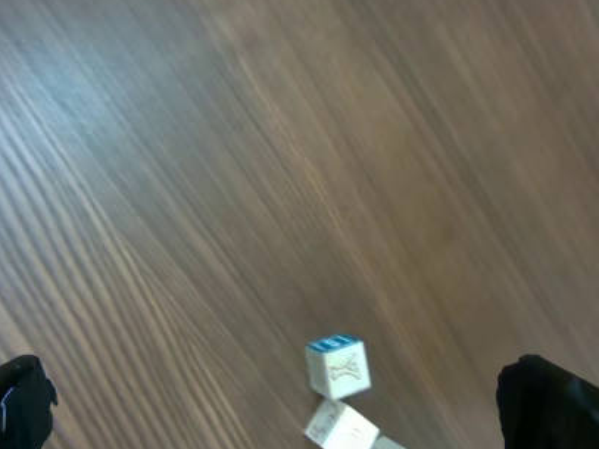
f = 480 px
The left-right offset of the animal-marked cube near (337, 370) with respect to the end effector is 3.5cm to the right.
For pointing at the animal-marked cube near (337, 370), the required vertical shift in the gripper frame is down.
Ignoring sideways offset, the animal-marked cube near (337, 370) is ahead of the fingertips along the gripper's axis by 15.4cm.
